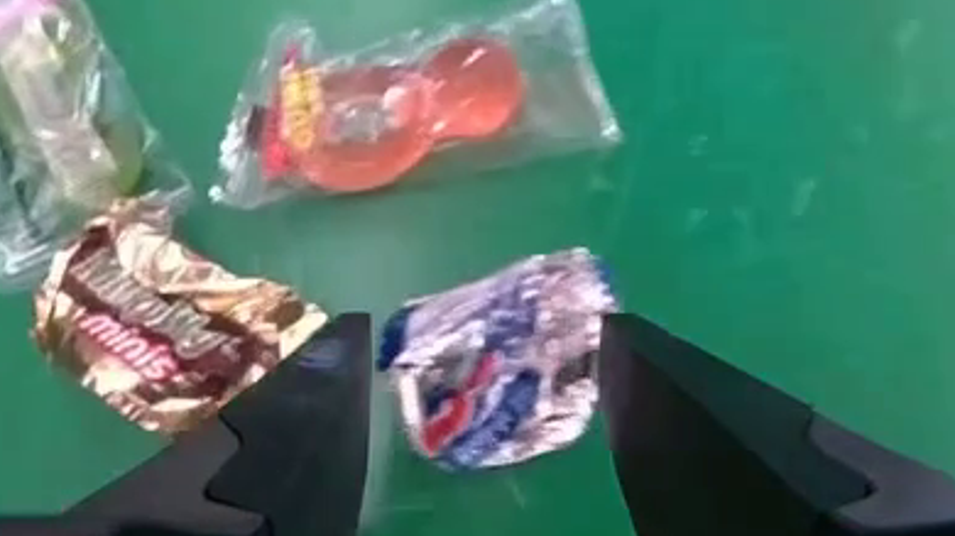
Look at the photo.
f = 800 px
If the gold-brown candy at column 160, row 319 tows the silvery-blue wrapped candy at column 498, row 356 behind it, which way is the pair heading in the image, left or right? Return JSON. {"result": "left"}
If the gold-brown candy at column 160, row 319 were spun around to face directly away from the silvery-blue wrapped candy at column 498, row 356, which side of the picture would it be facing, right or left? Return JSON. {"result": "left"}
